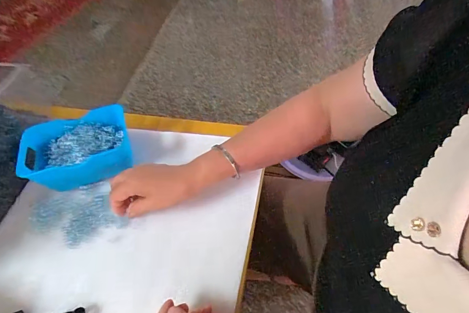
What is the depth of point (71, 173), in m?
0.441
